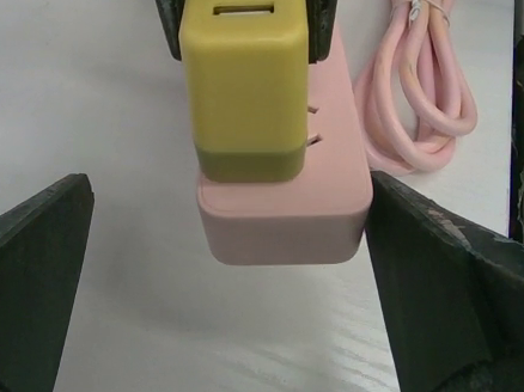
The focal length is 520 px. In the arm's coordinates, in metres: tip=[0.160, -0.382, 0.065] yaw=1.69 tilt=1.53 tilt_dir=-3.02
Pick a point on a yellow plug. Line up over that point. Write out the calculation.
Yellow plug: pixel (245, 6)
Spot straight below the gripper: (227, 183)
Gap right in the picture ≈ 0.006 m
Gap up in the picture ≈ 0.007 m
Picture right, in the arm's axes = (cos(yaw), sin(yaw)) = (cos(1.69), sin(1.69)) = (-0.119, 0.993)
Picture up, in the arm's axes = (-sin(yaw), cos(yaw)) = (-0.993, -0.119)
Move = gap right × picture right + gap up × picture up = 0.006 × (-0.119, 0.993) + 0.007 × (-0.993, -0.119) = (-0.008, 0.005) m
Target = tip + move = (0.160, -0.382) + (-0.008, 0.005) = (0.152, -0.377) m
Distance to move = √((-0.008)² + 0.005²) = 0.009 m
Lined up already (within 0.02 m)? 0.009 < 0.02, so yes
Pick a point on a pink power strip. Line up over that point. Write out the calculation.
Pink power strip: pixel (276, 224)
Spot straight below the gripper: (227, 183)
Gap right in the picture ≈ 0.013 m
Gap up in the picture ≈ -0.020 m
Picture right, in the arm's axes = (cos(yaw), sin(yaw)) = (cos(1.69), sin(1.69)) = (-0.119, 0.993)
Picture up, in the arm's axes = (-sin(yaw), cos(yaw)) = (-0.993, -0.119)
Move = gap right × picture right + gap up × picture up = 0.013 × (-0.119, 0.993) + (-0.020) × (-0.993, -0.119) = (0.018, 0.015) m
Target = tip + move = (0.160, -0.382) + (0.018, 0.015) = (0.178, -0.367) m
Distance to move = √(0.018² + 0.015²) = 0.023 m
Lined up already (within 0.02 m)? 0.023 ≥ 0.02, so no
